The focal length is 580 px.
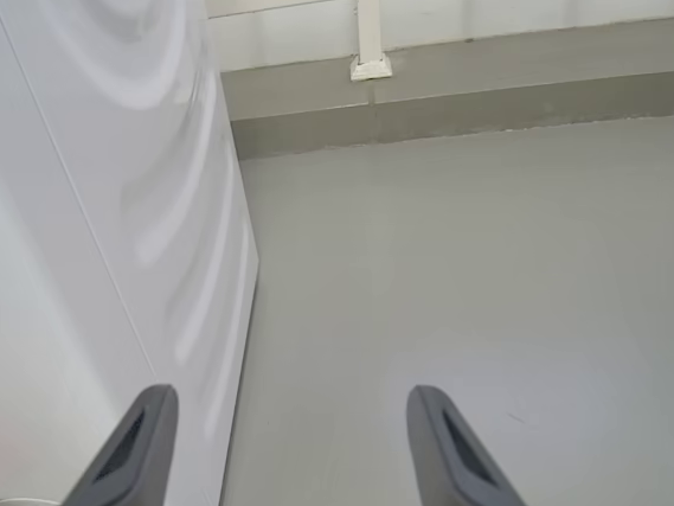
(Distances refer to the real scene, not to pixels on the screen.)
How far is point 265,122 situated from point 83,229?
2.722 ft

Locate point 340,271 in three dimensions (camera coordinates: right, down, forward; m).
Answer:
(0.002, 0.027, 0.822)

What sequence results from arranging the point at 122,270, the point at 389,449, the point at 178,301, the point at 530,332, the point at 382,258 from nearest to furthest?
the point at 122,270
the point at 178,301
the point at 389,449
the point at 530,332
the point at 382,258

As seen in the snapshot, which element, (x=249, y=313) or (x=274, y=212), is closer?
(x=249, y=313)

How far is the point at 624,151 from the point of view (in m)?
1.019

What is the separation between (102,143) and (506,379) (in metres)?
0.475

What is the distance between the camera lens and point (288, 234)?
35.96 inches

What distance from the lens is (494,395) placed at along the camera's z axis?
2.033ft

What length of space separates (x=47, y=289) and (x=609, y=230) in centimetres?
76.2

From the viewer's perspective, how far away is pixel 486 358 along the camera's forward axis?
2.183ft

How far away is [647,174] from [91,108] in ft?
2.815

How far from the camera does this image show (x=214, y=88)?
0.665 metres

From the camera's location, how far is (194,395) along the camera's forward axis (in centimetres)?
47.1

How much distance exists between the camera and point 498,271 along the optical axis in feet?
2.598

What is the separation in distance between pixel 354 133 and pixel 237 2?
327 millimetres

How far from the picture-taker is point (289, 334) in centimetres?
72.2

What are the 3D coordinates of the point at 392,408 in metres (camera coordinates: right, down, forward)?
(0.059, 0.165, 0.616)

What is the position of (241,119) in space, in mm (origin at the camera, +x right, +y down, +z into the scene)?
(-179, -241, 1107)

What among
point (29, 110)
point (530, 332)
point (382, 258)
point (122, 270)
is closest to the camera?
point (29, 110)

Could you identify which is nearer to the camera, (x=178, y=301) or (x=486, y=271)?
(x=178, y=301)

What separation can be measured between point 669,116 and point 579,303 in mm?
540

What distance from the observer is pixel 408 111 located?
3.608 feet
